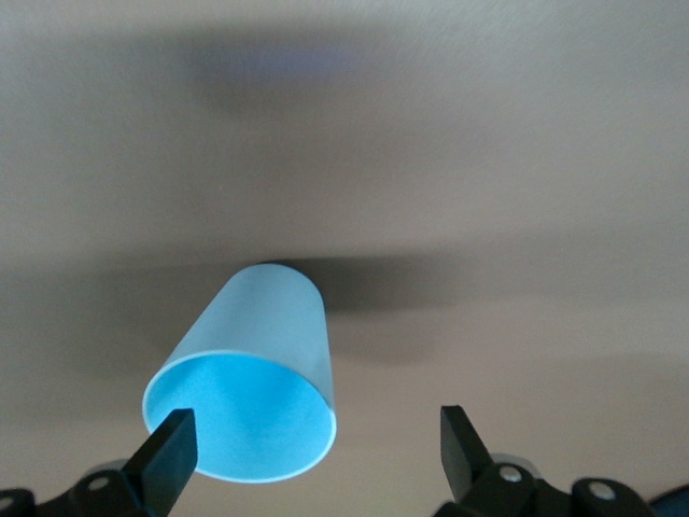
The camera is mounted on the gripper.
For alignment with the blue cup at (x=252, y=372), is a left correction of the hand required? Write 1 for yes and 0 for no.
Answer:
1
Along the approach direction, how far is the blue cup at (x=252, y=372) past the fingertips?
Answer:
~67 mm
